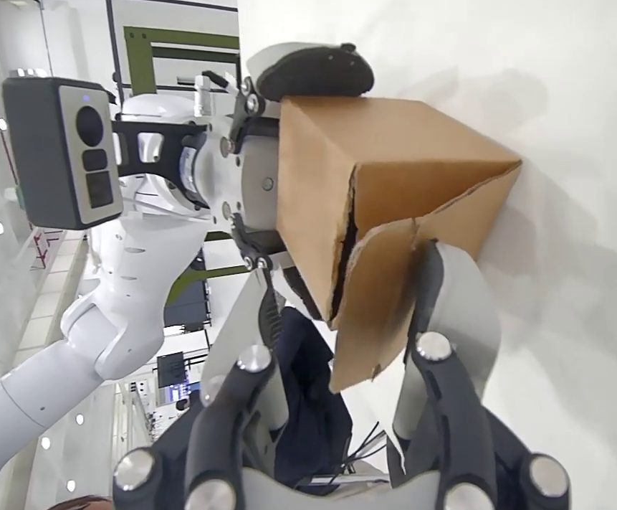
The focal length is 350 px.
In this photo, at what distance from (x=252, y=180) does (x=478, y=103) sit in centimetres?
12.7

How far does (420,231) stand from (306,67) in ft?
0.303

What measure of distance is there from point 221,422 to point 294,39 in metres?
0.363

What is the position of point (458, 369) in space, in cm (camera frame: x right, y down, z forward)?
(3.4, 2.6, 7.3)

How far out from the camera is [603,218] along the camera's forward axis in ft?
0.349

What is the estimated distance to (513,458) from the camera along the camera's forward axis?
0.206 feet

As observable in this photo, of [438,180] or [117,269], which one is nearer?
[438,180]

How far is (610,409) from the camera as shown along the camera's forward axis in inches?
4.35

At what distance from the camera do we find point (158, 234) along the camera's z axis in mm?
350

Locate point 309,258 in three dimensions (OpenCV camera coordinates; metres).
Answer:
(0.000, 0.002, 0.164)

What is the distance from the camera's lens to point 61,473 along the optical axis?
15.512 ft

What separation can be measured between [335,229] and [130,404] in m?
6.517

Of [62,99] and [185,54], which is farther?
[185,54]

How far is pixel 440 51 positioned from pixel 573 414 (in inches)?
7.32

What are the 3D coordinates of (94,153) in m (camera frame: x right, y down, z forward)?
(-0.101, -0.048, 0.171)

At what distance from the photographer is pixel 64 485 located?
460.3cm

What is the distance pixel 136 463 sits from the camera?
7.0 cm

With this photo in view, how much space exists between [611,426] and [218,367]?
0.148 m

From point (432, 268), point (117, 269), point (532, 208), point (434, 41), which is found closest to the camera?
point (432, 268)

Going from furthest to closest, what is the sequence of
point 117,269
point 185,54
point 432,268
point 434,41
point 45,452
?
1. point 45,452
2. point 185,54
3. point 117,269
4. point 434,41
5. point 432,268

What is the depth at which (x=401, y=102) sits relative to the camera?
17.8cm

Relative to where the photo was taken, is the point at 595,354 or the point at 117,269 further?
the point at 117,269

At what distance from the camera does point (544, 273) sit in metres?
0.132
